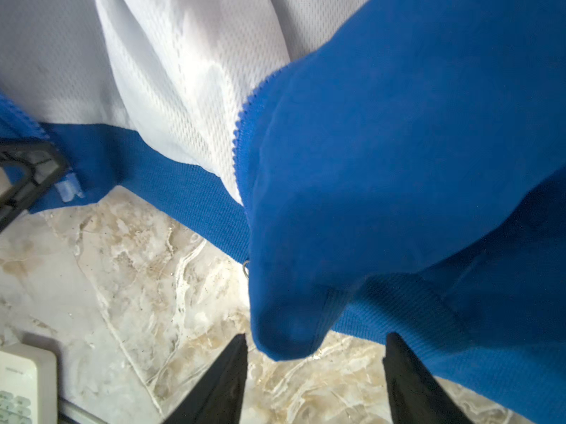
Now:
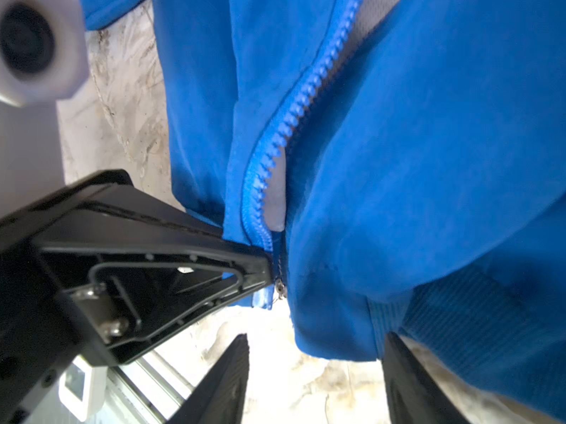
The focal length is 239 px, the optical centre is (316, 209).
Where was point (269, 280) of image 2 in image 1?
moved
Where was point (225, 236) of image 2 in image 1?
moved
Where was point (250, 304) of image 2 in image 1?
moved
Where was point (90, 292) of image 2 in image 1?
out of view
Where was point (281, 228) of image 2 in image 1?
moved
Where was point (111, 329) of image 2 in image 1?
out of view
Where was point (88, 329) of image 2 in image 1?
out of view
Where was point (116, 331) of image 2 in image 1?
out of view
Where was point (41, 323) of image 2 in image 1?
out of view
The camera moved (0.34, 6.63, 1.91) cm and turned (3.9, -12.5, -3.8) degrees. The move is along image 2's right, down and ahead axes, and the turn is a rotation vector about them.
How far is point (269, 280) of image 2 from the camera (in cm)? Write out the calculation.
In image 1: it moved, so can't triangulate
Depth ≈ 10.9 cm
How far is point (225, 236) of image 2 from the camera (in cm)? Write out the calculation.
In image 1: it moved, so can't triangulate
Depth ≈ 10.4 cm
